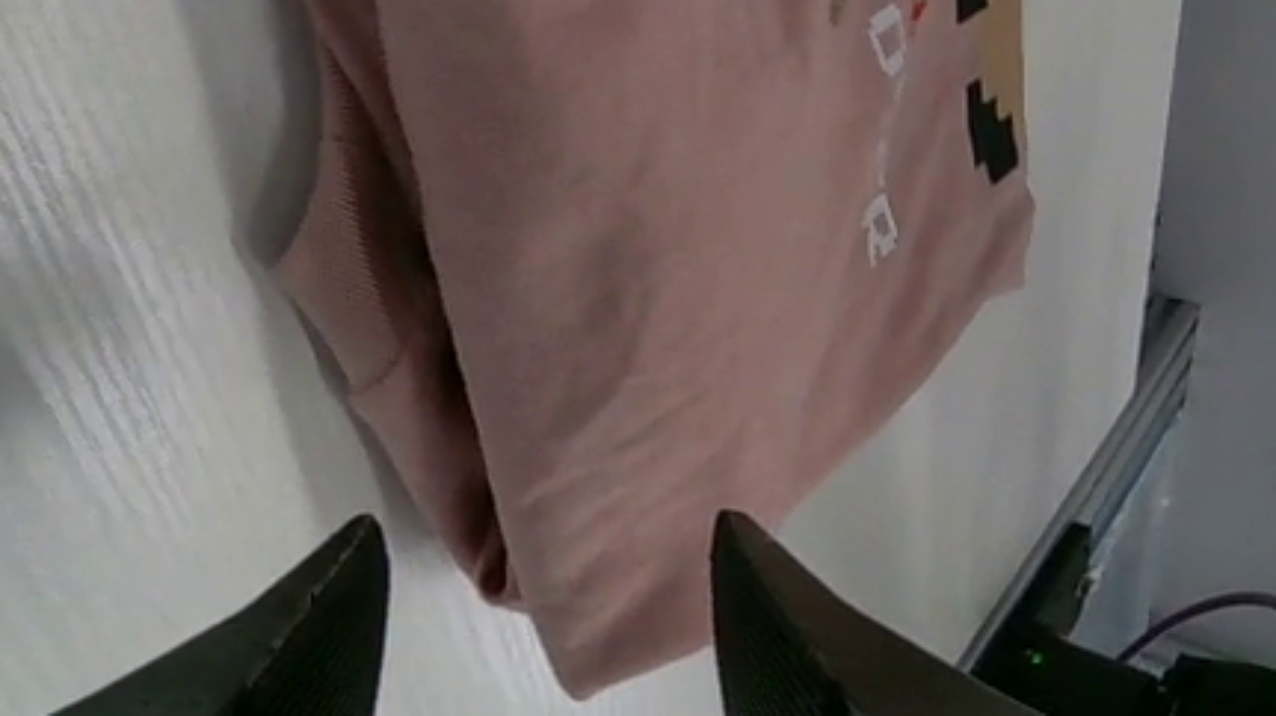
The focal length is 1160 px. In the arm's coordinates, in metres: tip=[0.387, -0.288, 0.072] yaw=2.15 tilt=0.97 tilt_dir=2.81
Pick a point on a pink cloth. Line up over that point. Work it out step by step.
Pink cloth: pixel (670, 196)
Going straight down, the gripper lands at: (279, 423)
Gap right in the picture ≈ 0.036 m
Gap up in the picture ≈ 0.036 m
Picture right, in the arm's axes = (cos(yaw), sin(yaw)) = (cos(2.15), sin(2.15)) = (-0.547, 0.837)
Picture up, in the arm's axes = (-sin(yaw), cos(yaw)) = (-0.837, -0.547)
Move = gap right × picture right + gap up × picture up = 0.036 × (-0.547, 0.837) + 0.036 × (-0.837, -0.547) = (-0.050, 0.010) m
Goal = tip + move = (0.387, -0.288) + (-0.050, 0.010) = (0.337, -0.278) m
Distance to move = √((-0.050)² + 0.010²) = 0.051 m
Lined up before moving (within 0.02 m)? 0.051 ≥ 0.02, so no
